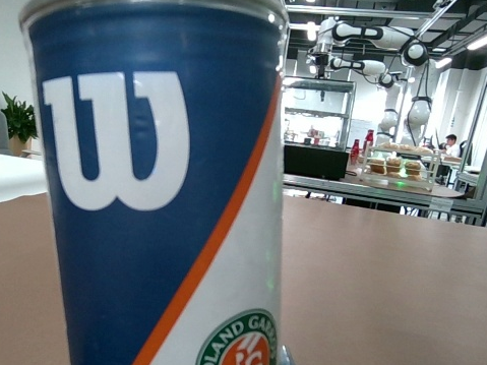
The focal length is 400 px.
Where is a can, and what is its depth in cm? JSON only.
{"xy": [159, 213], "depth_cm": 8.3}
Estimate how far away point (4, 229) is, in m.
0.58
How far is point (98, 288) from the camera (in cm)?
9.1
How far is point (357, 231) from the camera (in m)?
0.83
